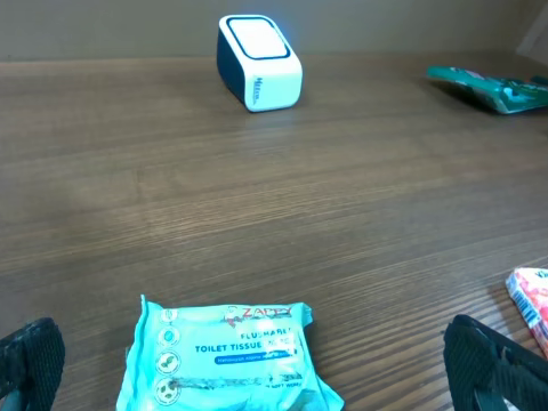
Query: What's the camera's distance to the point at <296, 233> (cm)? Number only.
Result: 34.5
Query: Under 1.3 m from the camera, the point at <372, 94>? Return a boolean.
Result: True
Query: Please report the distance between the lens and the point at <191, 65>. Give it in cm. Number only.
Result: 57.7
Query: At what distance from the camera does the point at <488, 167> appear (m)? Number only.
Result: 0.495
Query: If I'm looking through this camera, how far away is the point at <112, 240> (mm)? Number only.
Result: 303
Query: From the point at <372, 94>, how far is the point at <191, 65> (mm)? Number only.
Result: 294
